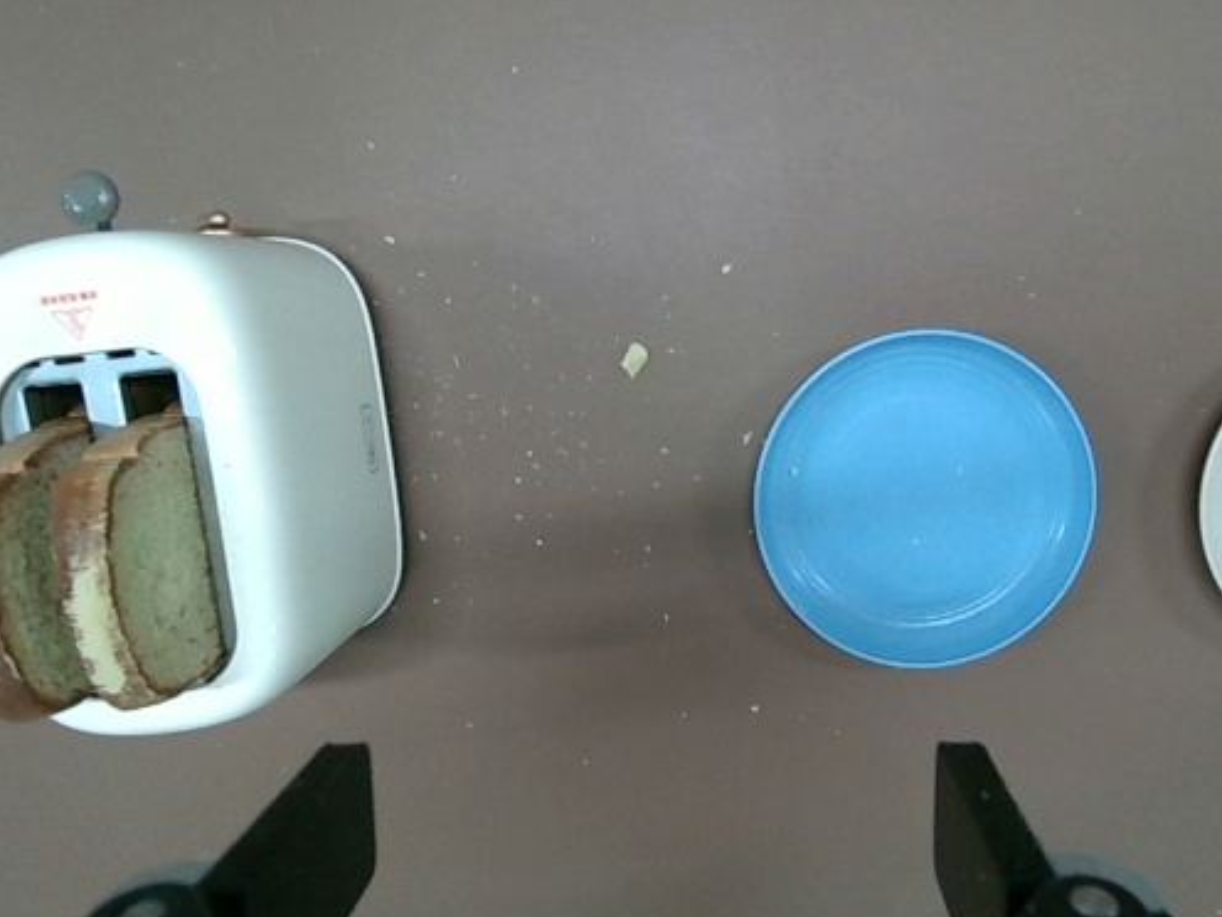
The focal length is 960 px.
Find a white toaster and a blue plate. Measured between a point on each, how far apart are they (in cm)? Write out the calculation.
White toaster: at (230, 324), depth ≈ 40.4 cm
Blue plate: at (925, 489), depth ≈ 56.4 cm
Offset across the image ≈ 34.1 cm
Depth offset = 56.4 − 40.4 = 16.0 cm
Distance = √(offset across the image² + depth offset²) = √(34.1² + 16.0²) = 37.7 cm
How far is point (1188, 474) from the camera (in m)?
0.567
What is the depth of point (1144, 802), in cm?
59.0
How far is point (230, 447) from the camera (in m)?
0.404
